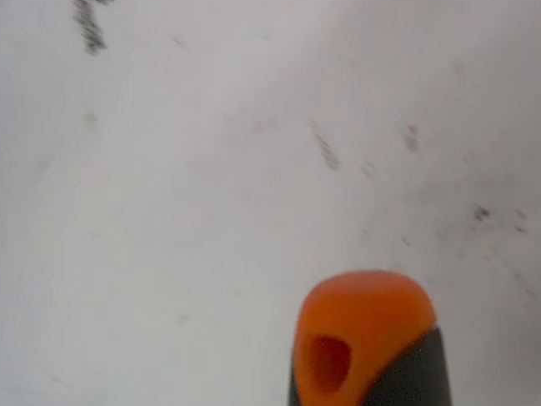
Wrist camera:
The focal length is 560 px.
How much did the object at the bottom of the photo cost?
Can't tell from the photo.

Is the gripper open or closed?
Can't tell; no gripper jaws are clearly visible.

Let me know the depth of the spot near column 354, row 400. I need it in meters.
The depth is 0.073 m.

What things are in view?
An orange and black object with a hole in its end, and a pale surface with dark marks.

